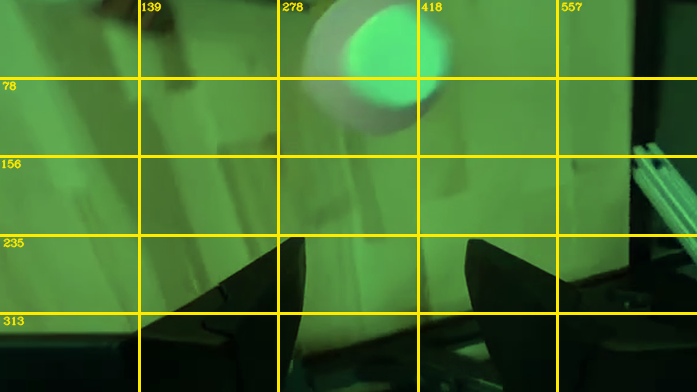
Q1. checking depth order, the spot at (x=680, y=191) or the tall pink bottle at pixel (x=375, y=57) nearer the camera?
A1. the tall pink bottle at pixel (x=375, y=57)

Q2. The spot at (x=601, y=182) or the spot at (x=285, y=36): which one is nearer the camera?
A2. the spot at (x=285, y=36)

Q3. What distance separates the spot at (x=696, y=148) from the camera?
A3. about 0.32 m

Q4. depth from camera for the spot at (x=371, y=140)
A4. about 0.28 m

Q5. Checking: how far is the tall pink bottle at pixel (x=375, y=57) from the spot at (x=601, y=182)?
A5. about 0.29 m

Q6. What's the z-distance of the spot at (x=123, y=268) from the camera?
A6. about 0.27 m

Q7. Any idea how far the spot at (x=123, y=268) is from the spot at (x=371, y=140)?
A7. about 0.20 m

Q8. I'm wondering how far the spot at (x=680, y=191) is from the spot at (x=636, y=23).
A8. about 0.14 m

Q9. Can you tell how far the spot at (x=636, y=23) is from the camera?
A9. about 0.28 m

